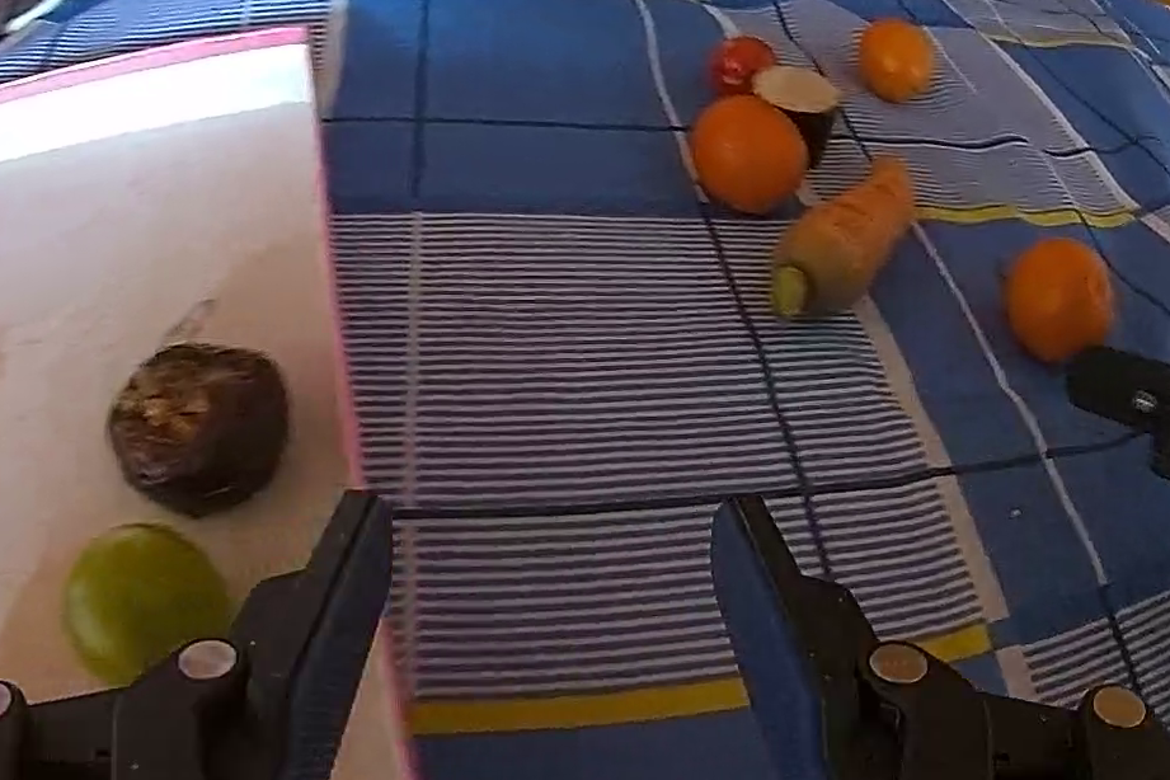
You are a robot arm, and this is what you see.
the orange at pixel [748, 155] width, estimated ... 0.038m
the pink-rimmed tray at pixel [8, 247] distance from the orange at pixel [748, 155] ... 0.240m
